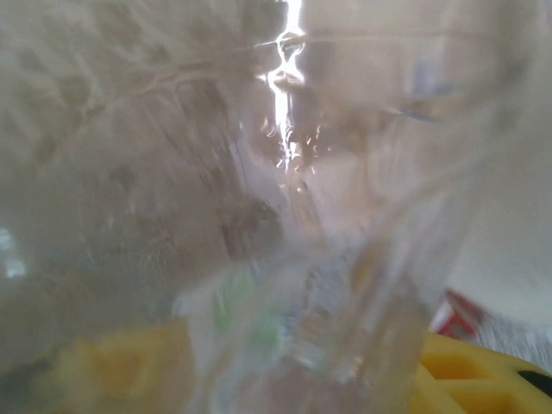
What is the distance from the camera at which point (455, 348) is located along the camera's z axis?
0.235ft

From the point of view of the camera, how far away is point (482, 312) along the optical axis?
13.40 inches

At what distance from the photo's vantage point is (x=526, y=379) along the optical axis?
2.37 inches

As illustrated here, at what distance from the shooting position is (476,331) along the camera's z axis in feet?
1.11

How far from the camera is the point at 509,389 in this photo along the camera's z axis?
5.6 centimetres

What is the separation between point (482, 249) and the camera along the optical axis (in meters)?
0.35

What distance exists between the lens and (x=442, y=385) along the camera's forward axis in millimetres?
59

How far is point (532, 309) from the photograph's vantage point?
0.32 metres
